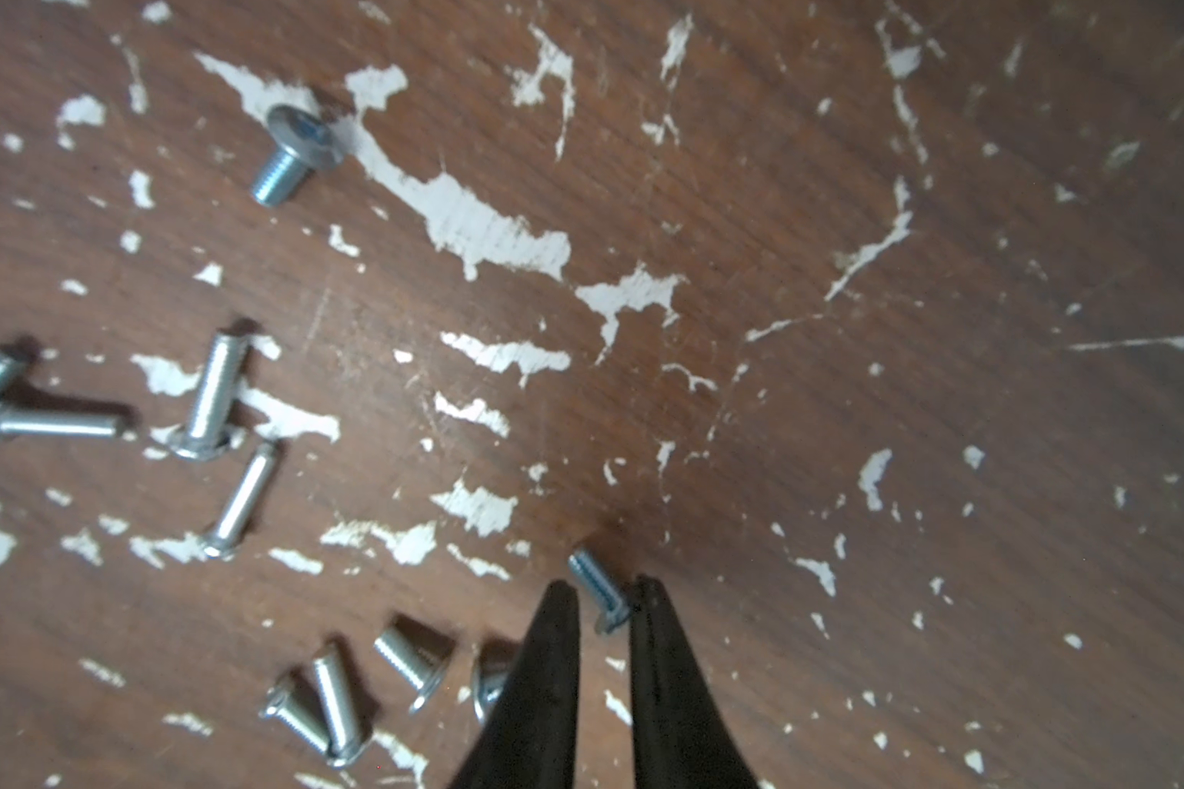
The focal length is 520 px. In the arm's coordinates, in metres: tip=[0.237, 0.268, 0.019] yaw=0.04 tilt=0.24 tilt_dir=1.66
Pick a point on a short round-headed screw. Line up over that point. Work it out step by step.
Short round-headed screw: at (419, 670)
Spot straight below the gripper: (603, 582)
Gap right in the picture ≈ -0.038 m
Gap up in the picture ≈ -0.021 m
Picture right, in the arm's axes = (cos(yaw), sin(yaw)) = (cos(0.04), sin(0.04)) = (0.999, 0.040)
Picture up, in the arm's axes = (-sin(yaw), cos(yaw)) = (-0.040, 0.999)
Move = gap right × picture right + gap up × picture up = -0.038 × (0.999, 0.040) + (-0.021) × (-0.040, 0.999) = (-0.037, -0.022) m
Target = tip + move = (0.237, 0.268) + (-0.037, -0.022) = (0.200, 0.246) m
Length of the move = √((-0.037)² + (-0.022)²) = 0.043 m
Already lined up (within 0.02 m)? 0.043 ≥ 0.02, so no
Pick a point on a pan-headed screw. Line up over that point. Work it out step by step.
Pan-headed screw: at (198, 440)
Spot straight below the gripper: (603, 582)
Gap right in the picture ≈ -0.075 m
Gap up in the picture ≈ 0.028 m
Picture right, in the arm's axes = (cos(yaw), sin(yaw)) = (cos(0.04), sin(0.04)) = (0.999, 0.040)
Picture up, in the arm's axes = (-sin(yaw), cos(yaw)) = (-0.040, 0.999)
Move = gap right × picture right + gap up × picture up = -0.075 × (0.999, 0.040) + 0.028 × (-0.040, 0.999) = (-0.076, 0.025) m
Target = tip + move = (0.237, 0.268) + (-0.076, 0.025) = (0.161, 0.293) m
Length of the move = √((-0.076)² + 0.025²) = 0.080 m
Already lined up (within 0.02 m)? 0.080 ≥ 0.02, so no
